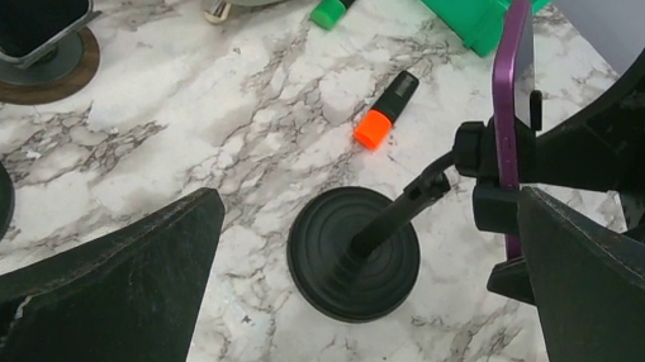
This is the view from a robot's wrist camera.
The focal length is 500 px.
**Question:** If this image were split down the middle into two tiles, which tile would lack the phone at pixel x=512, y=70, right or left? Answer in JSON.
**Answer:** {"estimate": "left"}

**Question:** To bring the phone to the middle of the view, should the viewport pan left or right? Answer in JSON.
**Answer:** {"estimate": "right"}

